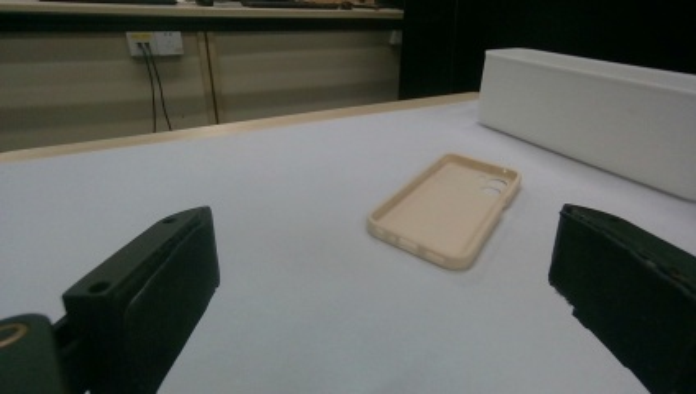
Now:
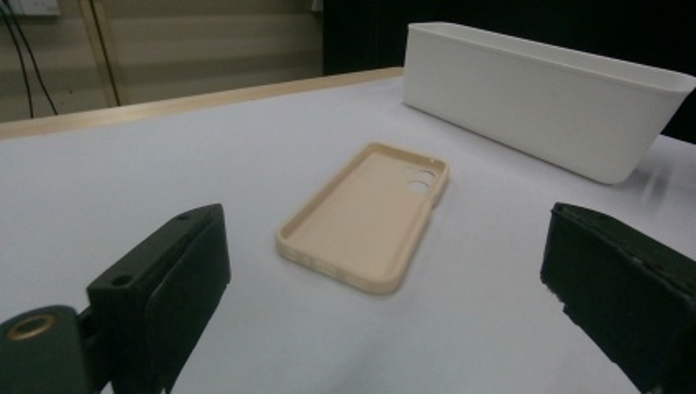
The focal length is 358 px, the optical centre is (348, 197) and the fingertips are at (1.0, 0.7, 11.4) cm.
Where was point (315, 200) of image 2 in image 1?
[399, 194]
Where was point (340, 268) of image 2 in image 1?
[421, 245]
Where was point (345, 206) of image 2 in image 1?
[424, 202]
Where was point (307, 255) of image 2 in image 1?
[394, 233]
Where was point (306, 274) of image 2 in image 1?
[391, 249]
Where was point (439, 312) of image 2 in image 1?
[506, 289]
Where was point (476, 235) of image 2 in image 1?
[546, 234]
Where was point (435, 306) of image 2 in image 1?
[503, 283]
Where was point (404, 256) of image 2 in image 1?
[476, 242]
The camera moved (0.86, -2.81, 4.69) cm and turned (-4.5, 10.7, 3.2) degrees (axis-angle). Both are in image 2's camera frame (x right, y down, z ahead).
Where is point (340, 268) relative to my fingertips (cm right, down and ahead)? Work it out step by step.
Same point in image 1: (421, 245)
Lens distortion: small
Without the rotation = (421, 245) rotated by (4.5, -10.7, -3.2) degrees = (355, 214)
Disparity in y = 214 − 268 = -54 px
Pixels from centre = 214 − 197 = 17 px
Depth = (focal length × move down − pixels from centre × move ahead) ÷ disparity = (358 × (-2.81) − 17 × 4.69) ÷ (-54) = (-1005.98 − 79.73) ÷ (-54) = -1085.71 ÷ (-54) = 20.1 cm
Right of the camera = (x − centre x) × depth ÷ focal length = (340 − 348) × 20.1 ÷ 358 = -0.4 cm
Down from the camera = (y − centre y) × depth ÷ focal length = (268 − 197) × 20.1 ÷ 358 = 4.0 cm
From the fingertips = (right, down, depth) − fingertips = (-0.4, 4.0, 20.1) − (1.0, 0.7, 11.4) = (-1.4, 3.3, 8.7) cm
Is that point where the fingertips would close? no
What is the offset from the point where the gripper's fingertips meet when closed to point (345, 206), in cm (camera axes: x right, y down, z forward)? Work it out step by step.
Same point in image 1: (424, 202)
Lens distortion: small
Without the rotation = (424, 202) rotated by (4.5, -10.7, -3.2) degrees = (356, 172)
Disparity in y = 172 − 206 = -34 px
Pixels from centre = 172 − 197 = -25 px
Depth = (focal length × move down − pixels from centre × move ahead) ÷ disparity = (358 × (-2.81) − (-25) × 4.69) ÷ (-34) = (-1005.98 − (-117.25)) ÷ (-34) = -888.73 ÷ (-34) = 26.1 cm
Right of the camera = (x − centre x) × depth ÷ focal length = (345 − 348) × 26.1 ÷ 358 = -0.2 cm
Down from the camera = (y − centre y) × depth ÷ focal length = (206 − 197) × 26.1 ÷ 358 = 0.7 cm
From the fingertips = (right, down, depth) − fingertips = (-0.2, 0.7, 26.1) − (1.0, 0.7, 11.4) = (-1.2, 0.0, 14.7) cm
Is that point where the fingertips would close? no
